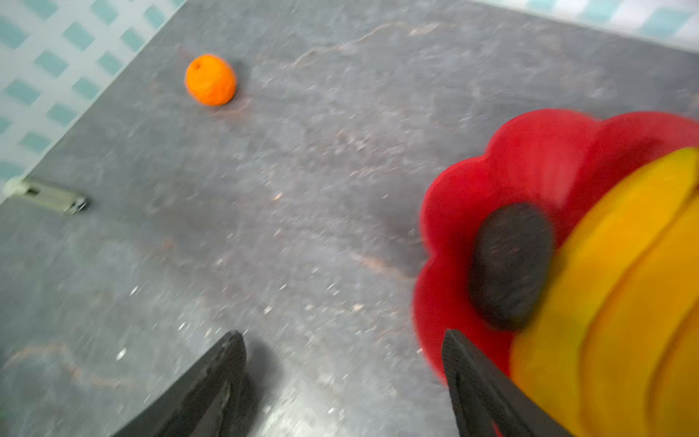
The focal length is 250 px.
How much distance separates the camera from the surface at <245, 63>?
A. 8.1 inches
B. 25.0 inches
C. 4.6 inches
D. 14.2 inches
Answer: D.
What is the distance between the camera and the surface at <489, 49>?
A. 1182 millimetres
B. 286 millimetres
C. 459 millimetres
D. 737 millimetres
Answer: B.
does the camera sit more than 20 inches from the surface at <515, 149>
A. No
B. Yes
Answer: A.
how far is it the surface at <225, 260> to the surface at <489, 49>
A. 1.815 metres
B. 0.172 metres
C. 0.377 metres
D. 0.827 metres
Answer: C.
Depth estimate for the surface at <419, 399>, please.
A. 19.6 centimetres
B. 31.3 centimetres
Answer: A.
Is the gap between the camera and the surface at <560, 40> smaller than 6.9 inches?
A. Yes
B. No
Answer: B.
